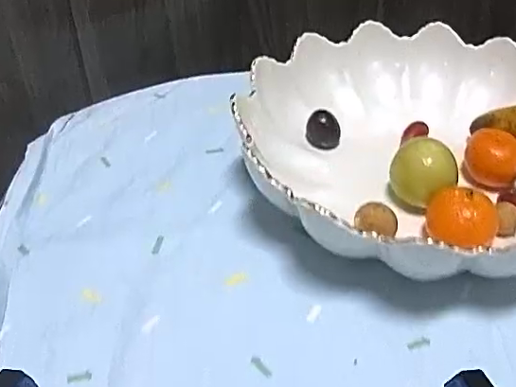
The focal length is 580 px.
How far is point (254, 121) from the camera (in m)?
0.408
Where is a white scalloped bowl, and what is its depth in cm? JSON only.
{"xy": [381, 79], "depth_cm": 49.0}
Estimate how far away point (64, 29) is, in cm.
54.5
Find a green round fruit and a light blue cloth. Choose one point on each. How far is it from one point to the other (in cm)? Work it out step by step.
Green round fruit: at (423, 168), depth ≈ 37.2 cm
Light blue cloth: at (239, 386), depth ≈ 30.7 cm
Gap in the image plane ≈ 17.4 cm
Depth gap = 37.2 − 30.7 = 6.5 cm
Total distance = √(gap in the image plane² + depth gap²) = √(17.4² + 6.5²) = 18.6 cm
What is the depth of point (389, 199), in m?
0.408
